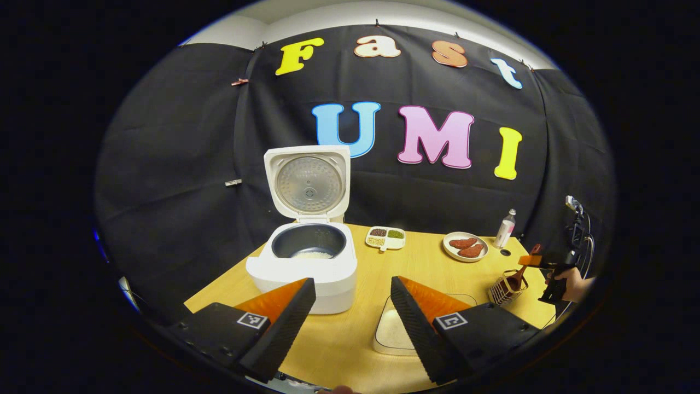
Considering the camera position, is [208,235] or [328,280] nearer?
[328,280]

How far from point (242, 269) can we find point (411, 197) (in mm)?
794

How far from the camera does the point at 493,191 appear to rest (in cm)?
67.0

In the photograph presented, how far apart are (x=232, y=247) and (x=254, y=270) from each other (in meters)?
0.85

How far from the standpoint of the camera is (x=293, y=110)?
782 millimetres

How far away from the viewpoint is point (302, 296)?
0.371 ft

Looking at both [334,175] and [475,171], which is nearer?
[334,175]

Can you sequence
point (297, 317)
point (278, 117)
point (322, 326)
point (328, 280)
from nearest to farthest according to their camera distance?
point (297, 317)
point (328, 280)
point (322, 326)
point (278, 117)

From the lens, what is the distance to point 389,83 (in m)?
0.63

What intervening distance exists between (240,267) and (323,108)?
86.7cm

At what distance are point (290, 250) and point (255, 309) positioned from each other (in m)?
0.44

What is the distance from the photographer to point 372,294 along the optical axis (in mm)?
418

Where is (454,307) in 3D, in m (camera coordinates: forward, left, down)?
(0.079, -0.069, 0.080)

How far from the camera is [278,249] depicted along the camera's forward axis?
440mm

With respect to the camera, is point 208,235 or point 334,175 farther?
point 208,235

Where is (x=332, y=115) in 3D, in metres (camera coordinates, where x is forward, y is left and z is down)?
(0.750, 0.089, -0.466)

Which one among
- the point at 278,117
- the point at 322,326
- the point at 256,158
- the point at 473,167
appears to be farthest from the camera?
the point at 256,158

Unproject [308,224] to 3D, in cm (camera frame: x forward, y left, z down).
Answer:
(52.3, 13.1, 8.5)

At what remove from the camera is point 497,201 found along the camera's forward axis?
2.218ft

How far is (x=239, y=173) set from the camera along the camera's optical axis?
906 millimetres

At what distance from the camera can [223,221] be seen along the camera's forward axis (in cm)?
83.0

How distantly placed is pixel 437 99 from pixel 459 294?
868 mm

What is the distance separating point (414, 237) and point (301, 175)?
560 millimetres
